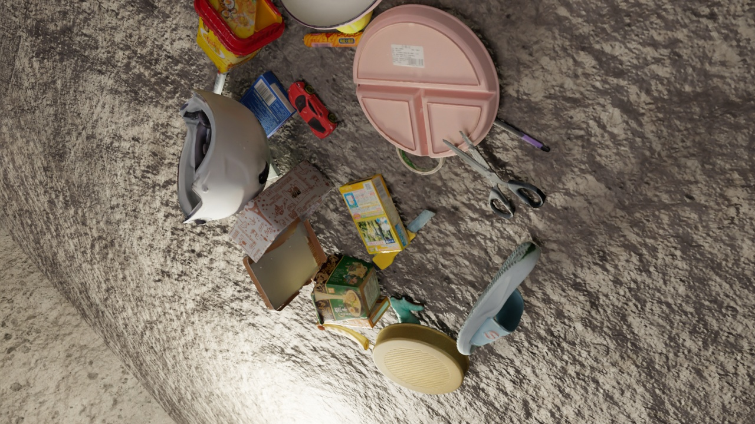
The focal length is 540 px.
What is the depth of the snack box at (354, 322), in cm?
114.1
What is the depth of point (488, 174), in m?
0.78
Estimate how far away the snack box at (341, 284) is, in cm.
109.1
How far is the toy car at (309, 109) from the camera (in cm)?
92.8
